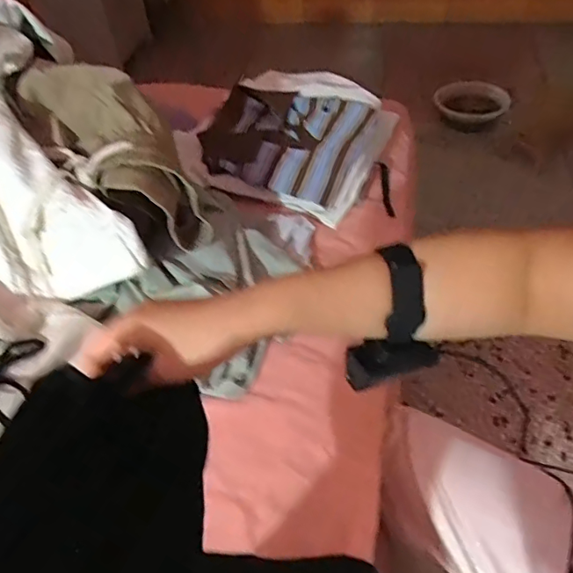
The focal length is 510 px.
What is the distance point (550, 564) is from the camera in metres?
0.501

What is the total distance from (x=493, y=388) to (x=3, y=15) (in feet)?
3.808

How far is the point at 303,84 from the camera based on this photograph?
931 mm

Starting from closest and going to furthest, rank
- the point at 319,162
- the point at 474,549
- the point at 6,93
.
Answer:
the point at 474,549, the point at 6,93, the point at 319,162

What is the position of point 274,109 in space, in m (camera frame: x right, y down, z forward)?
(-0.020, -0.304, 0.877)

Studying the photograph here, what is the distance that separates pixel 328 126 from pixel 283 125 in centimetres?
8.6

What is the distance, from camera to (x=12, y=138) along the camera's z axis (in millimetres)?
620

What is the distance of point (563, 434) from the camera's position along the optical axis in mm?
1110

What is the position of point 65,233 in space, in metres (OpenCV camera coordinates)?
(-0.272, -0.065, 0.629)

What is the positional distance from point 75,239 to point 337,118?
1.472ft

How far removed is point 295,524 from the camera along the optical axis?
1.815 feet

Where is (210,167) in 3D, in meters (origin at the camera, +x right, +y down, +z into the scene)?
(-0.128, -0.200, 0.858)

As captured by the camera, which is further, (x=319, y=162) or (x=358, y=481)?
(x=319, y=162)

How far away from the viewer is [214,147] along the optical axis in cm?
84.1

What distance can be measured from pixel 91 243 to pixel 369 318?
1.346 feet

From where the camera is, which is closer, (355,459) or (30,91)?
(355,459)

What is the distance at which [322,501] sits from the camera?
57.1 cm

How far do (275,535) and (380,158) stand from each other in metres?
0.628

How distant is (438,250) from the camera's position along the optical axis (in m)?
0.349

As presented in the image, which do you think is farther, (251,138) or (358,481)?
(251,138)

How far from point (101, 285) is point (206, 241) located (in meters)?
0.149

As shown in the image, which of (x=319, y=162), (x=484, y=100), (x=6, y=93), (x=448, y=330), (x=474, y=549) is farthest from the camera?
(x=484, y=100)

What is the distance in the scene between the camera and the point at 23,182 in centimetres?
61.0
